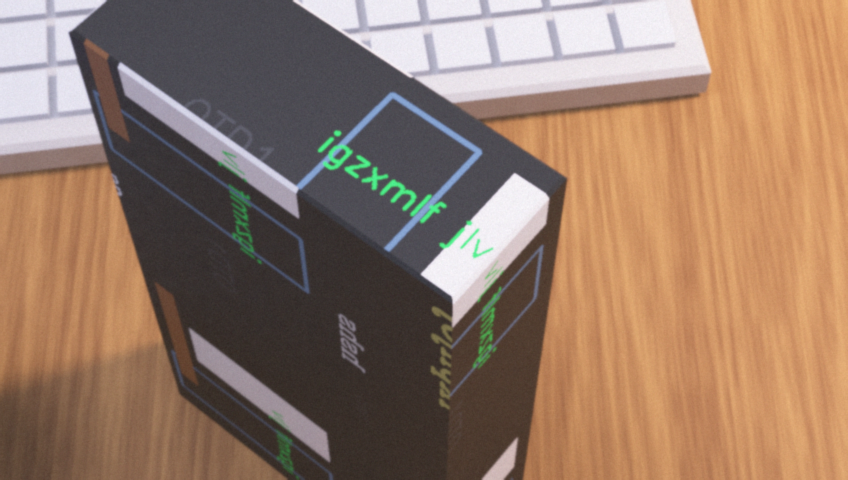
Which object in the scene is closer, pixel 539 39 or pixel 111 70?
pixel 111 70

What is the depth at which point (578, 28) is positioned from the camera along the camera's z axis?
1.587ft

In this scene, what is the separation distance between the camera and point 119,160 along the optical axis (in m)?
0.33

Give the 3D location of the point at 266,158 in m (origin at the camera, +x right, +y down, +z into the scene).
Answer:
(-0.028, -0.015, 0.284)

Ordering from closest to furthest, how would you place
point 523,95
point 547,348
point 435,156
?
point 435,156 → point 547,348 → point 523,95

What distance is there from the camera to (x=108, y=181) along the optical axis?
0.47m

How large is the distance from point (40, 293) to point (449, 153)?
208 millimetres

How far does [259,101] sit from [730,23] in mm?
255

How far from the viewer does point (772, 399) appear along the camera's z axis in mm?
439

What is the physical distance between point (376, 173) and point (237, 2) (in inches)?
1.87

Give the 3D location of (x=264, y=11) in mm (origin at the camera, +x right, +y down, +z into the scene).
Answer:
(-30, -44, 301)

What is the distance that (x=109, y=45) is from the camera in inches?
11.69

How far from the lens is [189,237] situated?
33.7cm

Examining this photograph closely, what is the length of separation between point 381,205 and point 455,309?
23mm

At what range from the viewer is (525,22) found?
0.48 m

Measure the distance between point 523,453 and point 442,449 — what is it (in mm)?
65

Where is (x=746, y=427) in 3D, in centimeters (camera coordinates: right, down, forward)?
(8.9, 5.2, 43.4)

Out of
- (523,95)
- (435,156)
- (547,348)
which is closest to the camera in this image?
(435,156)

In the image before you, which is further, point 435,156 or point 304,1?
point 304,1

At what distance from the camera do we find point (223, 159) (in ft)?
0.96

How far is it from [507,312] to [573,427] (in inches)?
5.53

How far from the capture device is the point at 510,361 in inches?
12.79
